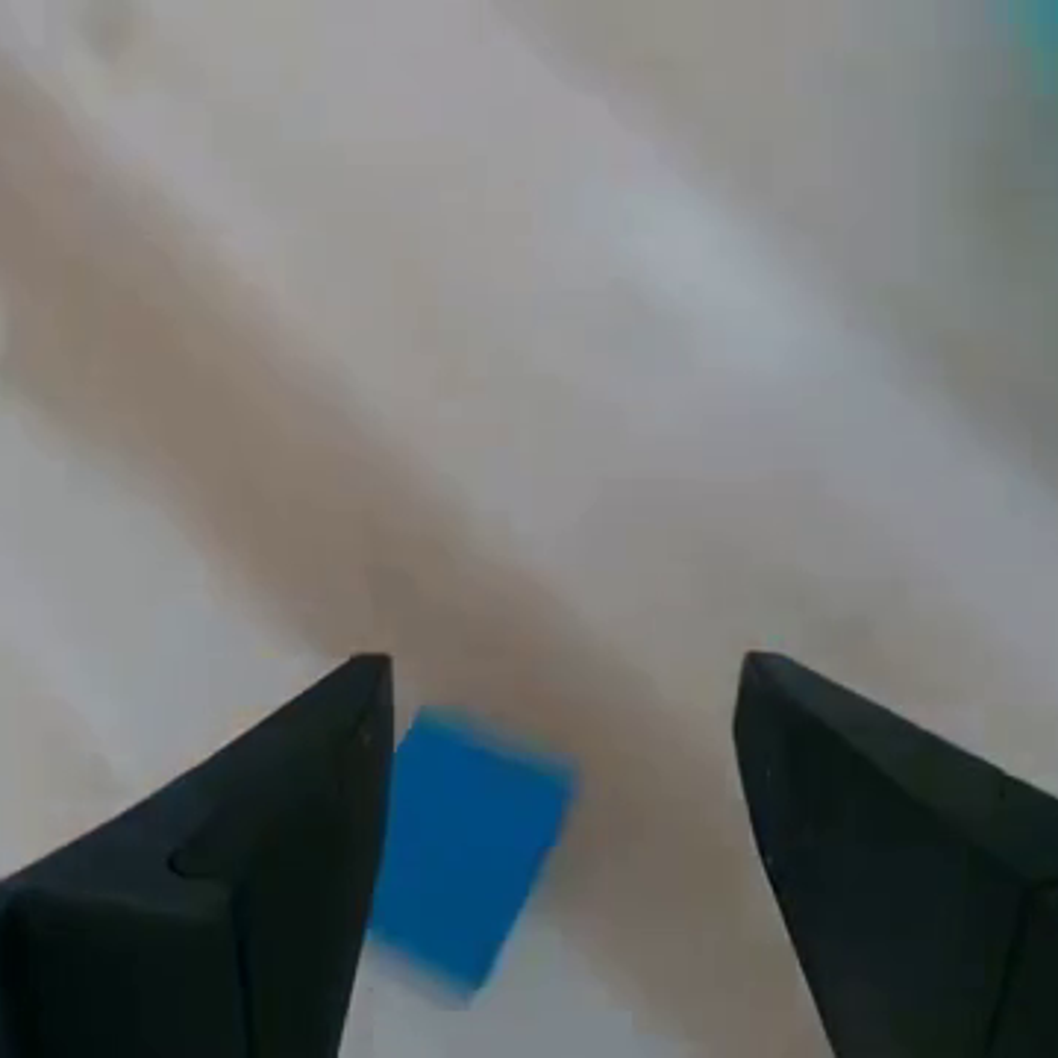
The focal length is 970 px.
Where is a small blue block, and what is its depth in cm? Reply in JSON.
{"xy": [477, 794], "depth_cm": 16.0}
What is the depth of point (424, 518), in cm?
17.0
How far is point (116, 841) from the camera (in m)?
0.065
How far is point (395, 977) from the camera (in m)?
0.172
